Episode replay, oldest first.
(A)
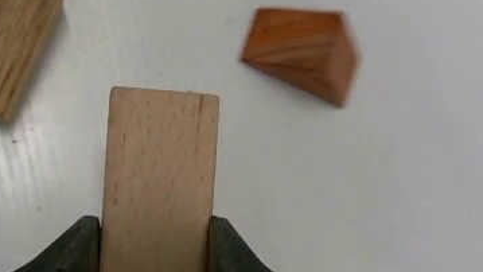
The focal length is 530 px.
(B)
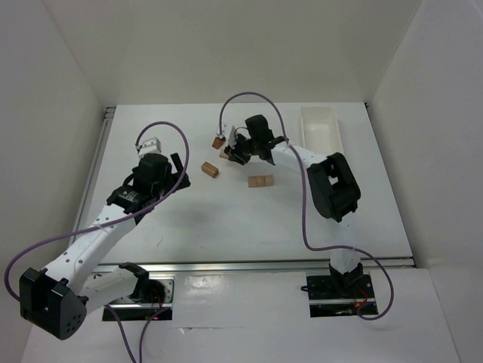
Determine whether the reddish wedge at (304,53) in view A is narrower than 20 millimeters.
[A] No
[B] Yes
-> A
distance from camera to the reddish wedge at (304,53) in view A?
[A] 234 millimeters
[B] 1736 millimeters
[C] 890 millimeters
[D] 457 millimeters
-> A
